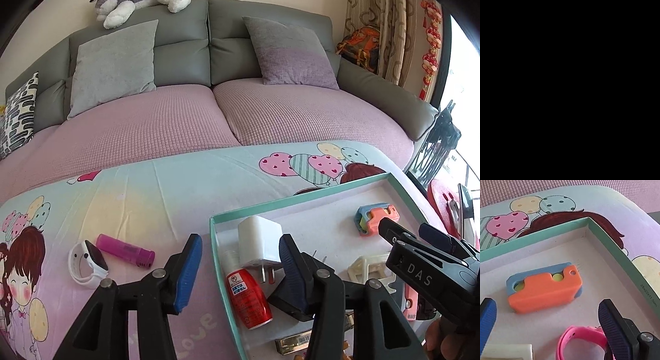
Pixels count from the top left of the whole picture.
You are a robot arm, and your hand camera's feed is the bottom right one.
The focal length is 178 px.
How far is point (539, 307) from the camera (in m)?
0.157
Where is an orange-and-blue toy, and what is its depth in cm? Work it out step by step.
Location: (545, 288)
Edge pixels: (508, 296), (581, 279)
Apparent size = √((581 − 508)² + (296 − 279)²) = 75 px
Real size ≈ 6.9 cm
Distance = focal length × real size ÷ apparent size = 178 × 6.9 ÷ 75 = 16.4 cm
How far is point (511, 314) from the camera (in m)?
0.162
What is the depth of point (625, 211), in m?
0.269
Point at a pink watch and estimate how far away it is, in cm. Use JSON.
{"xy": [580, 359], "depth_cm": 13.2}
